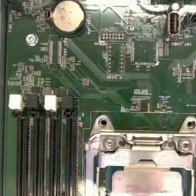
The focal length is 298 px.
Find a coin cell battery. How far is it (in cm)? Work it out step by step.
Location: (69, 16)
Edges: (55, 3), (82, 32)
Span in pixels = √((82 - 55)² + (32 - 3)²) = 40 px
Physical span ≈ 2.4 cm
Distance = focal length × physical span / span in pixels = 298 × 2.4 / 40 = 17.9 cm
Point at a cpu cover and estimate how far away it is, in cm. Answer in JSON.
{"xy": [142, 146], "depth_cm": 18.2}
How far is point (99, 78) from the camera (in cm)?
18.9
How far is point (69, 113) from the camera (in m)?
0.18
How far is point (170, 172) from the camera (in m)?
0.18
